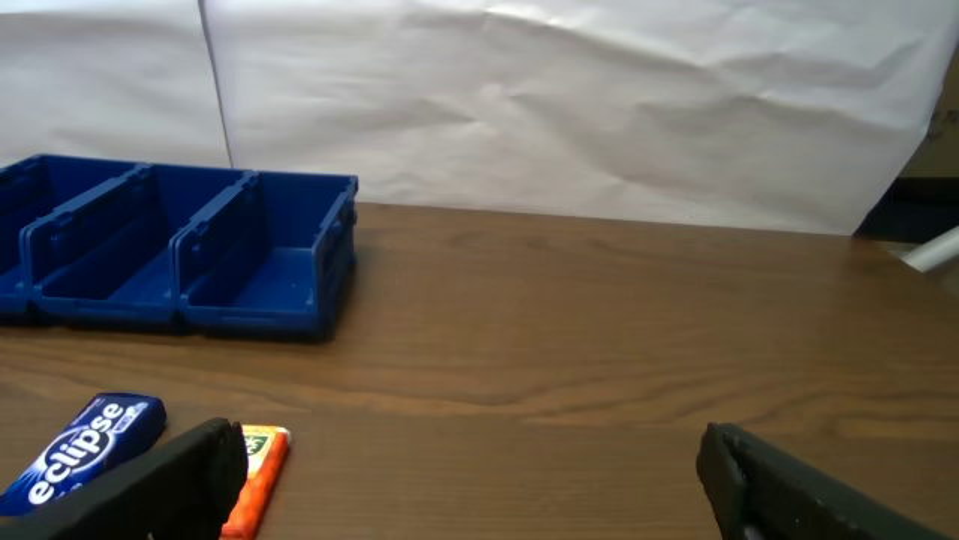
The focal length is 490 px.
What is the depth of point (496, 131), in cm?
56.7
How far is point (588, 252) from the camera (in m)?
0.547
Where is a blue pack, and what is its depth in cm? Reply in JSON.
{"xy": [117, 426], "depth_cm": 26.8}
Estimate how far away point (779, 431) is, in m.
0.337
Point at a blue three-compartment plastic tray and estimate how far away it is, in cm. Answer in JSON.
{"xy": [147, 245], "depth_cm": 44.9}
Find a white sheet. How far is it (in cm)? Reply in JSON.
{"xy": [684, 111], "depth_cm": 56.0}
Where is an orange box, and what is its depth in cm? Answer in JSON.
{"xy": [267, 437], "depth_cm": 28.0}
